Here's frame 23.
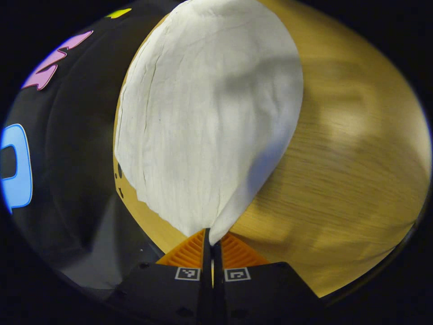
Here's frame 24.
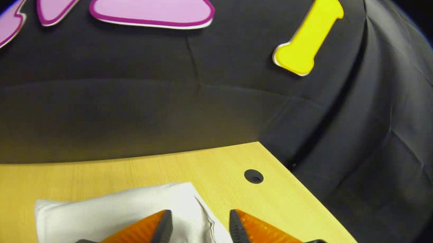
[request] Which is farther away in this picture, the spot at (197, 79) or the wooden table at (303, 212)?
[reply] the wooden table at (303, 212)
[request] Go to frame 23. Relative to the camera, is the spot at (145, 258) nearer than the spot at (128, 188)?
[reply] no
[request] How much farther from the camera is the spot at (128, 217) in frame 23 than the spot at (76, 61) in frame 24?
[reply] 14.0 inches
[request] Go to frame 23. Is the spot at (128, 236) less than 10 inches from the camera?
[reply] no
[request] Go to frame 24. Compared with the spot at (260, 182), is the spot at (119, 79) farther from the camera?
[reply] no
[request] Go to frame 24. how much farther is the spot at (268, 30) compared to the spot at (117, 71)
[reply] 2.4 inches
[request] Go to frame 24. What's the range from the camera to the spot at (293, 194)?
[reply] 15.4 inches
